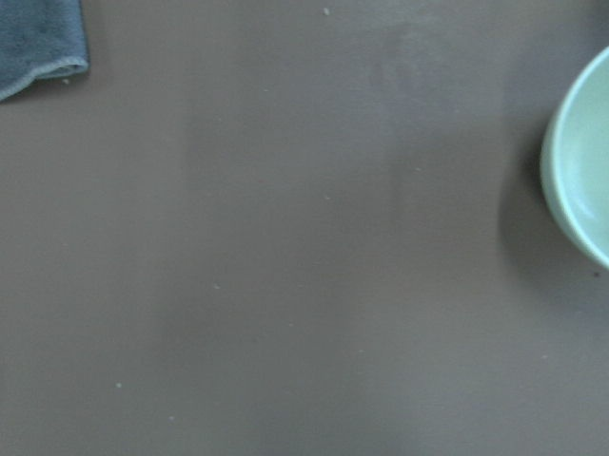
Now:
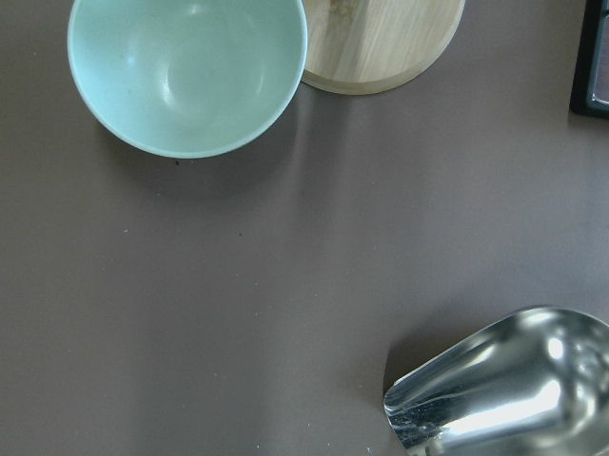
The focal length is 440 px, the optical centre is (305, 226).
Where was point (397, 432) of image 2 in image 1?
out of view
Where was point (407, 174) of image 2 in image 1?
out of view
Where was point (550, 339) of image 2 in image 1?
out of view
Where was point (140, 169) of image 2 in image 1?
[555, 285]
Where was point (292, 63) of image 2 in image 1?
out of view
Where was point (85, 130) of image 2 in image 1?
[487, 247]
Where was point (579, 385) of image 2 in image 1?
out of view
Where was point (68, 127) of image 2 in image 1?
[468, 246]
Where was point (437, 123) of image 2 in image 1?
out of view
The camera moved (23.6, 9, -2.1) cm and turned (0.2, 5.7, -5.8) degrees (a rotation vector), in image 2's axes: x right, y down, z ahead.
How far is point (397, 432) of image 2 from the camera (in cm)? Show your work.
In image 1: out of view, so can't triangulate
Estimated depth ≈ 29.7 cm
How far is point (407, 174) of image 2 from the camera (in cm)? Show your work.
In image 1: out of view, so can't triangulate
Estimated depth ≈ 30.5 cm
